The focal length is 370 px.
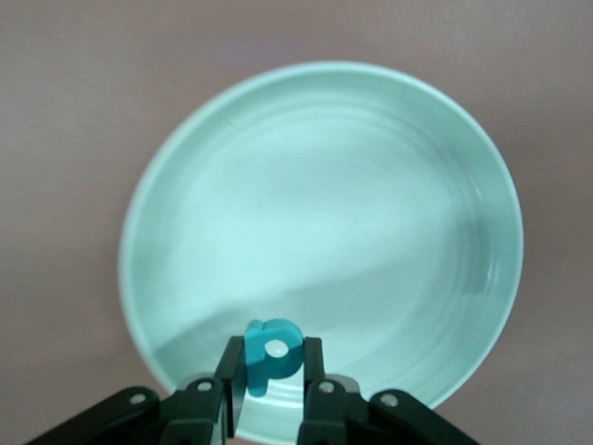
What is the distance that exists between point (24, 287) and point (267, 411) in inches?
5.70

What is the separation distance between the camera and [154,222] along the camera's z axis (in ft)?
0.562

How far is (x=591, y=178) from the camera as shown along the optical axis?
0.210m

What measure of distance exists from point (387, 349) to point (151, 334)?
0.423ft

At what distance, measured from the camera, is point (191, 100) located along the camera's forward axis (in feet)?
0.585

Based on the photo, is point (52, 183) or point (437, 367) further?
point (437, 367)

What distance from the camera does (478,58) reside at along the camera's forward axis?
18.8 centimetres

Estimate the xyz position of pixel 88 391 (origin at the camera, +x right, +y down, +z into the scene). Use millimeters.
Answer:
(-118, 95, 207)

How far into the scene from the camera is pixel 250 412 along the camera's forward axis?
20.3cm

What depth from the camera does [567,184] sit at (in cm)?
20.9

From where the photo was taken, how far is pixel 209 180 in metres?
0.177

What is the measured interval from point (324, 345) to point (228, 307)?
0.058m

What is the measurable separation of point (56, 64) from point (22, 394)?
0.176 m

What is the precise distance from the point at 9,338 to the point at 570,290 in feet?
1.066

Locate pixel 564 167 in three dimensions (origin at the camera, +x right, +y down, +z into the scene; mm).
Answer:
(153, -31, 206)

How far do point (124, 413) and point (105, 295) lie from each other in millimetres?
108

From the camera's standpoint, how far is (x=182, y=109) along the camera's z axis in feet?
0.586

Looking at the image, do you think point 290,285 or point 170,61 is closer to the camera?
point 170,61

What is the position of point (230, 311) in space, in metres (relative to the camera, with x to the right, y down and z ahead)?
(-0.035, 0.047, 0.195)

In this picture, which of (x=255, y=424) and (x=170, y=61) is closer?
(x=170, y=61)

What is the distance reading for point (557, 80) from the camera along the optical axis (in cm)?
19.5
